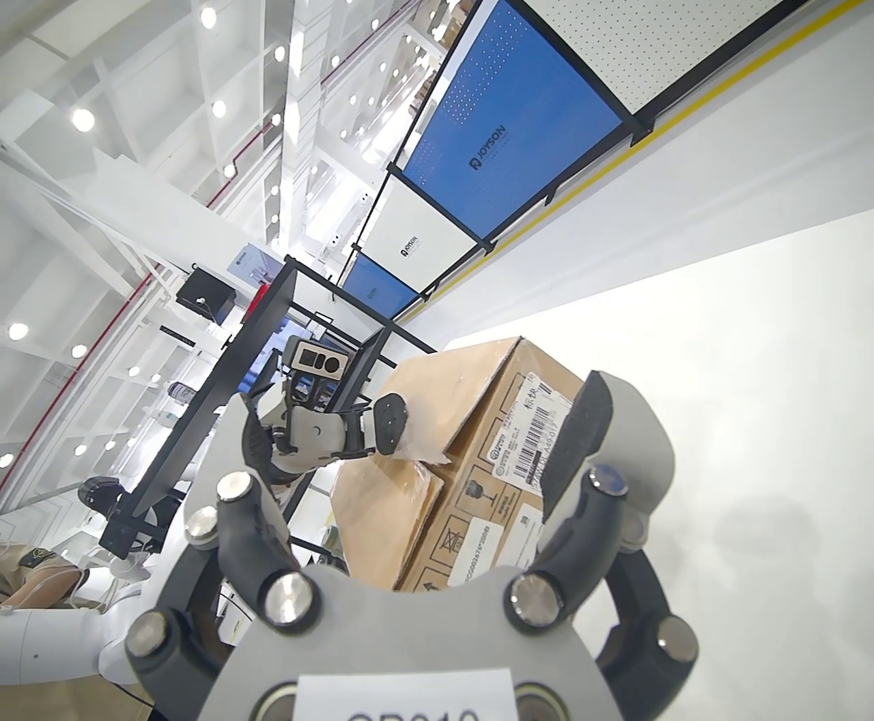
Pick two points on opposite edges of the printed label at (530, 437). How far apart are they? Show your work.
Physical span ≈ 8.1 cm
Endpoints: (509, 483), (553, 389)
Span in the image = √((553 - 509)² + (483 - 389)²) = 104 px
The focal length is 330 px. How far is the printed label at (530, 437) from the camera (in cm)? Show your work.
Depth = focal length × physical span / span in the image = 330 × 8.1 / 104 = 25.7 cm
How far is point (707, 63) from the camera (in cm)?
145.1
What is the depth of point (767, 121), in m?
1.12
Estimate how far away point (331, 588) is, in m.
0.06
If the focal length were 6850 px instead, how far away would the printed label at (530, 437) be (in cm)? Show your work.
Depth = focal length × physical span / span in the image = 6850 × 8.1 / 104 = 533.5 cm
